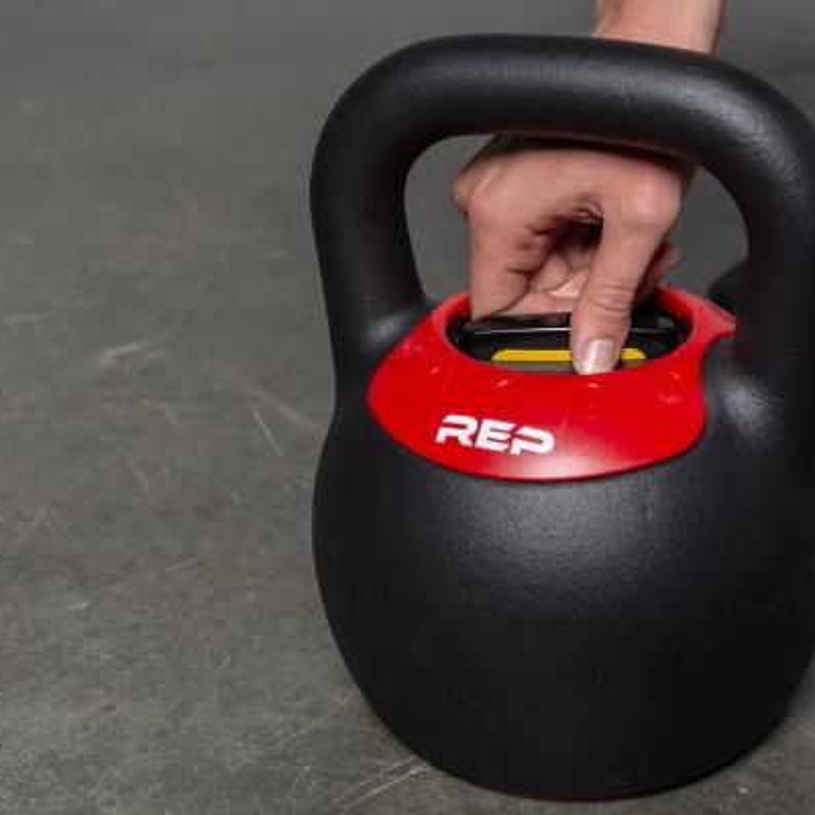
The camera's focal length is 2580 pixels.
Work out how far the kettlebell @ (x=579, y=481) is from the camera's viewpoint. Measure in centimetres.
About 94.2 centimetres

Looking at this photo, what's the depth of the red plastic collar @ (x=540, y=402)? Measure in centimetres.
About 95.1 centimetres

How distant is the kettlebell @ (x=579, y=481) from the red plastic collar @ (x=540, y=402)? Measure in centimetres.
About 3.3 centimetres

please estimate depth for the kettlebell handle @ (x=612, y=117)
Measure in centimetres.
About 93.0 centimetres

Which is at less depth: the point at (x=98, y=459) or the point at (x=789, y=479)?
The point at (x=789, y=479)

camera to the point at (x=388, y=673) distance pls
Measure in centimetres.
About 100.1 centimetres

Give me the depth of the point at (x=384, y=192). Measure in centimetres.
About 99.8 centimetres

